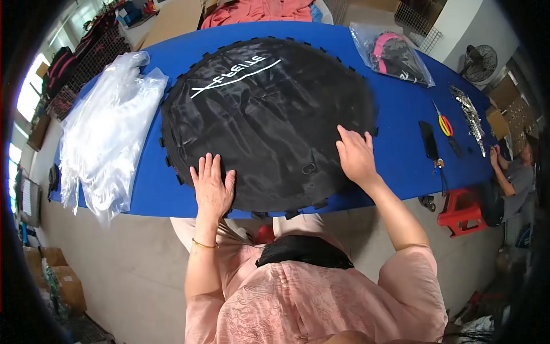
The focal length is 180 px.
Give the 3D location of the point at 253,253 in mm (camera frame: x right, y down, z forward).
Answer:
(-91, 264, 513)

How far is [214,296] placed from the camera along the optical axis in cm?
30.3

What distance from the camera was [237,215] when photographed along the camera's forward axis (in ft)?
1.386

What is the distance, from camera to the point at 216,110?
526 millimetres

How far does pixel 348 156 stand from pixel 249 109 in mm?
329

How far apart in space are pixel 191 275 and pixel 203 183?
0.227 m

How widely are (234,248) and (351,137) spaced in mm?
484

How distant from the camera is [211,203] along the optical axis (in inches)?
14.53

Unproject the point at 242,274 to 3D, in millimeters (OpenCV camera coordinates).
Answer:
(-112, 300, 439)

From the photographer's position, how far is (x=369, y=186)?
1.248 ft

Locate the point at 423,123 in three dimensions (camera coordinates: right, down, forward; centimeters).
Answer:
(57.4, -19.1, 52.6)

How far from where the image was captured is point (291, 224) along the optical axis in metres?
0.587

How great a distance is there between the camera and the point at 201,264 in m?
0.323

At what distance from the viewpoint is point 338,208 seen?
42.4 centimetres

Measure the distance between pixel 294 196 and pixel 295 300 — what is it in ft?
0.854

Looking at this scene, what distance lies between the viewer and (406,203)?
1.161 meters
